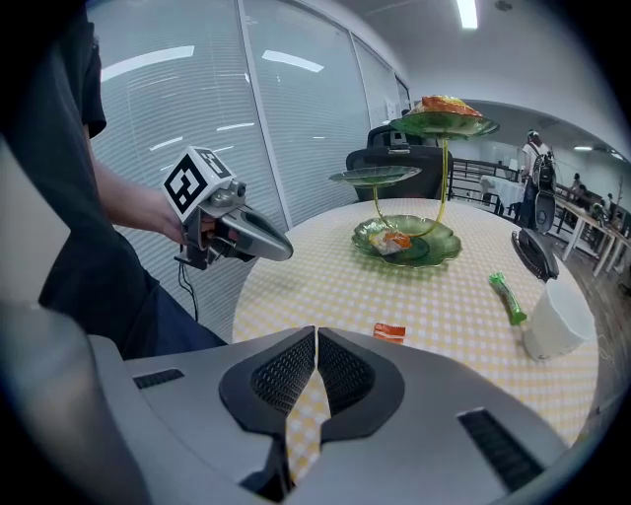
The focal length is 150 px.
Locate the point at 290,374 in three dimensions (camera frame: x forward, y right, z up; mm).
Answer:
(70, -15, -69)

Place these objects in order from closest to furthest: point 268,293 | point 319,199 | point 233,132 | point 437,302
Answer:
point 437,302 < point 268,293 < point 233,132 < point 319,199

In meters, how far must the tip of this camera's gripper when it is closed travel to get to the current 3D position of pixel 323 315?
0.142

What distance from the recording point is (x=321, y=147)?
840mm

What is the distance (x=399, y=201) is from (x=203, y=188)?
0.792 meters

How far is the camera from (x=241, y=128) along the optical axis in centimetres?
51.1

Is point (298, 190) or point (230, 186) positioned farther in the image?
point (298, 190)

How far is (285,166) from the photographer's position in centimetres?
72.2

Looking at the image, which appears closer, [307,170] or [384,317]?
[384,317]

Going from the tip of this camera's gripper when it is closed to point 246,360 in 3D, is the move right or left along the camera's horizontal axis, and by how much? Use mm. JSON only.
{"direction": "left", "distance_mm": 25}

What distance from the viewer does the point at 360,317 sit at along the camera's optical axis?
0.221 metres

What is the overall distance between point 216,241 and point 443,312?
0.362m

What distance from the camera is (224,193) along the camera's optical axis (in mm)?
166

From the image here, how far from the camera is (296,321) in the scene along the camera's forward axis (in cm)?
23.7

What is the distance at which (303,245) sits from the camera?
1.530 ft

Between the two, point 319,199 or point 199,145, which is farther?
point 319,199

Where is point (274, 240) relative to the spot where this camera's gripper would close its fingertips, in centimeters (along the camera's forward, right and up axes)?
(9.1, -5.1, 7.1)

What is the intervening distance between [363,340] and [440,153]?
32.74 inches

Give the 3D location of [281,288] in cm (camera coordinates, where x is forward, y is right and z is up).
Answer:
(31.4, -7.7, -7.7)

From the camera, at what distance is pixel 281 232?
0.233 meters

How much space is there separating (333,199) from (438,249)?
864 mm

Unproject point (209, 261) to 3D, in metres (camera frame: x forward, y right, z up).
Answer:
(0.194, -0.160, -0.013)

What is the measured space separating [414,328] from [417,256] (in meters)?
0.167

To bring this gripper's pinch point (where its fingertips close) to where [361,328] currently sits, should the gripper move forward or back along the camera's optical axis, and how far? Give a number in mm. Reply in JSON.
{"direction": "forward", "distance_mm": 97}

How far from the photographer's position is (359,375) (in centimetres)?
5.8

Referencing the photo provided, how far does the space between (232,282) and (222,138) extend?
0.677 metres

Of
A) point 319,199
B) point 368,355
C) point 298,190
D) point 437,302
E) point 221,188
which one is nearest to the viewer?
point 368,355
